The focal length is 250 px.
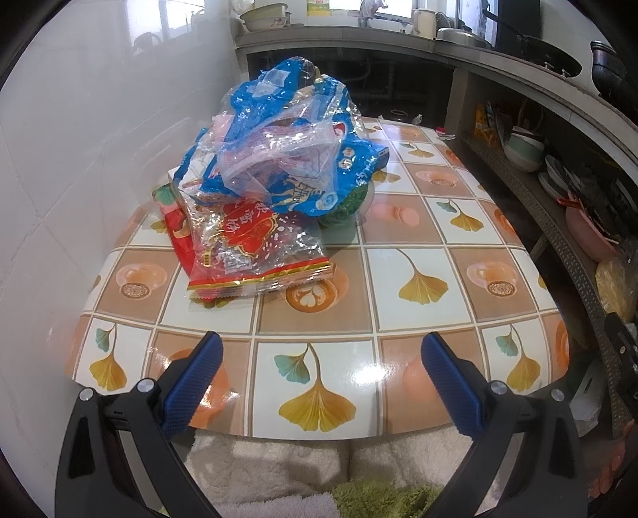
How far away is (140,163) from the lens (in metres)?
0.33

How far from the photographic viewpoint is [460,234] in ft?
0.87

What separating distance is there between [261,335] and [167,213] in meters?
0.21

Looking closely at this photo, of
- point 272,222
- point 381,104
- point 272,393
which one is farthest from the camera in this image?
point 381,104

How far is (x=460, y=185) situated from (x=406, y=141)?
0.17 metres

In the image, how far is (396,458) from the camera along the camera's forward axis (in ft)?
0.45

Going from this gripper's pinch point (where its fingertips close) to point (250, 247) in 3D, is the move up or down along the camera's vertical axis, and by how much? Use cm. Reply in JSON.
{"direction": "up", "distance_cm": 5.5}

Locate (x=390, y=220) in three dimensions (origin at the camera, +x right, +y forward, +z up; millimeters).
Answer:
(85, 281, 59)

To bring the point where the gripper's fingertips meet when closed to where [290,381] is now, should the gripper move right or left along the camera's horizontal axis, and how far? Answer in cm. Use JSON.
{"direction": "left", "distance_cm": 2.1}

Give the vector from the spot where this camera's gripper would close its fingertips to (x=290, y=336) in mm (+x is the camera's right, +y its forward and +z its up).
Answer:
(-23, 62, -19)

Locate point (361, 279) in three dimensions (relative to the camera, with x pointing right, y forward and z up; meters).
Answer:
(0.039, 0.228, -0.009)

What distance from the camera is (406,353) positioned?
18.0 centimetres

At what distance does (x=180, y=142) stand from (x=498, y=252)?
660 mm

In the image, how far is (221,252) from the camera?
0.21 meters

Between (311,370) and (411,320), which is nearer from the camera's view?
(311,370)

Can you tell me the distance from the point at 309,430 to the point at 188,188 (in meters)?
0.25

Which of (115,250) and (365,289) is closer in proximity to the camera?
(365,289)

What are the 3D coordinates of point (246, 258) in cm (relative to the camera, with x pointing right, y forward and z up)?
(-6.3, 20.9, 1.1)

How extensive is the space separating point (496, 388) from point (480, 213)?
31.1 cm

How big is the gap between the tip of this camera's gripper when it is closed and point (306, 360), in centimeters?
6.1

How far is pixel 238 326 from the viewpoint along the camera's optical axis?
198 millimetres

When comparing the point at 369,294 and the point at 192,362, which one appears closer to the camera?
the point at 192,362

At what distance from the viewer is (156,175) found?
0.39m

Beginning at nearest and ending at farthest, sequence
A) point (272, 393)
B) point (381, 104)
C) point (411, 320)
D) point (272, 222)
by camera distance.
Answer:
1. point (272, 393)
2. point (411, 320)
3. point (272, 222)
4. point (381, 104)

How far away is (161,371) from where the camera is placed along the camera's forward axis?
166 mm

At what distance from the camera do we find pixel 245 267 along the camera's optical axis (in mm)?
205

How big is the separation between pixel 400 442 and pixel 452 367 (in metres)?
0.11
